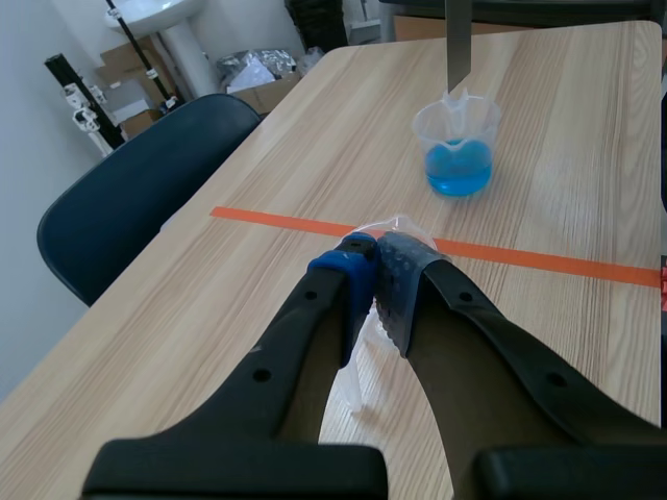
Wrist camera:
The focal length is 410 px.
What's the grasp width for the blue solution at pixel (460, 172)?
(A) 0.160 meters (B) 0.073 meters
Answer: (B)
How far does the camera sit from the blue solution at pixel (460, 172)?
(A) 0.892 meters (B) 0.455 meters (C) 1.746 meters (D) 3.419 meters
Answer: (B)
